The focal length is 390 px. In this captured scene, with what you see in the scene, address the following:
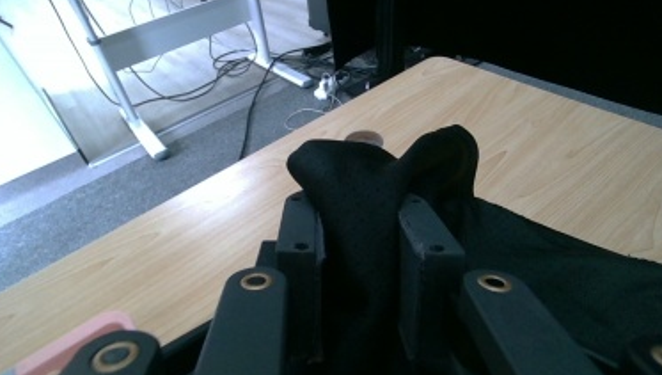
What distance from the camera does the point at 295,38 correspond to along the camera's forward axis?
7.893ft

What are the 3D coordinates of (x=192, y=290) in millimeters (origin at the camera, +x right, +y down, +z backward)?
(-127, 94, -347)

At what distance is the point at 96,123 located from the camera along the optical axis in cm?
184.1

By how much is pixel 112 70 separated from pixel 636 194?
183.7 cm

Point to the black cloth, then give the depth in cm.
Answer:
(370, 198), 9.9 cm

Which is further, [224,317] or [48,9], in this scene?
[48,9]

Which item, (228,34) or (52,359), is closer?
(52,359)

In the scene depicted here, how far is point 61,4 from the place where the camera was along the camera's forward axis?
1.537m

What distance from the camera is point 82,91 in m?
2.115

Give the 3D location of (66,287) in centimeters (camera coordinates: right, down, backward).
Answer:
(-25.7, 9.7, -36.1)

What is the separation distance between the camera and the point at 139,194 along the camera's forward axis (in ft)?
4.750

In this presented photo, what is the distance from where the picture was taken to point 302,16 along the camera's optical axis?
266.3cm

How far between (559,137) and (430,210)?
0.442 m

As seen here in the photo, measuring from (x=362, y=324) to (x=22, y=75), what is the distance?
1757 millimetres

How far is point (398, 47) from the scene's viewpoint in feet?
5.396

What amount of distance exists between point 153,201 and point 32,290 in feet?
3.643

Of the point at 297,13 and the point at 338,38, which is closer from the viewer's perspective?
the point at 338,38

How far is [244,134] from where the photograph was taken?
1677 millimetres
